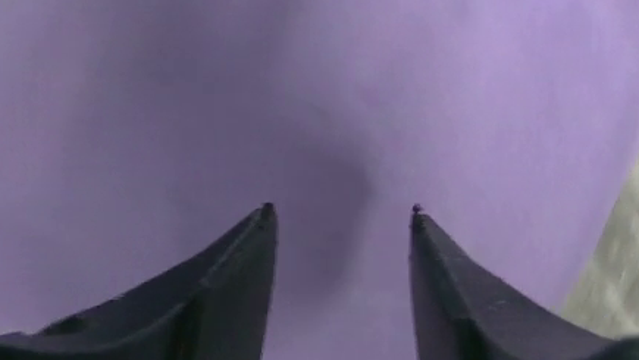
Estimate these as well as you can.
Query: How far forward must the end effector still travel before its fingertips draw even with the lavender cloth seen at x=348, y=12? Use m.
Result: Around 0.088m.
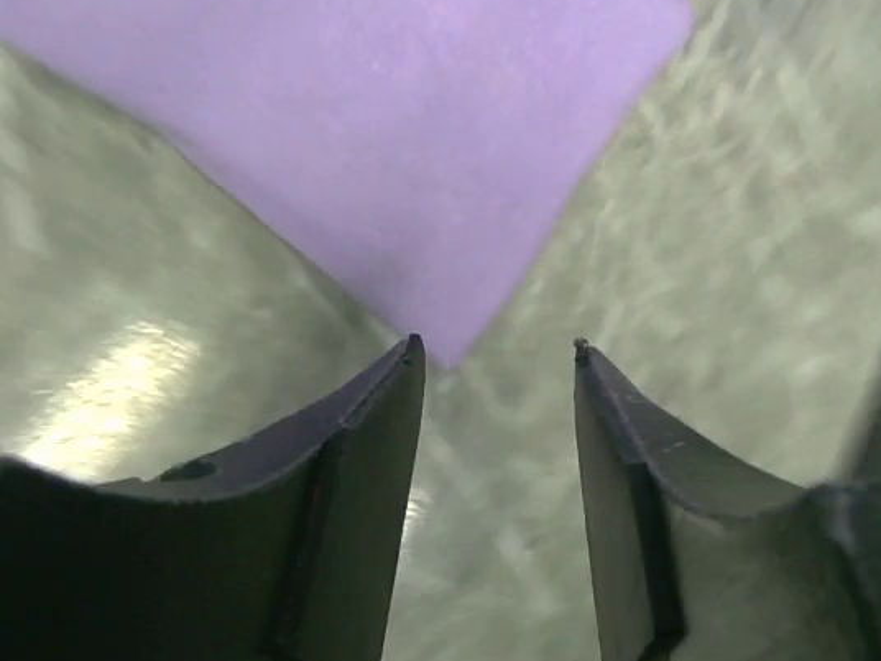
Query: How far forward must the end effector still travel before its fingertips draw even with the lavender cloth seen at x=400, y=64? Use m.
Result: Around 0.170m.
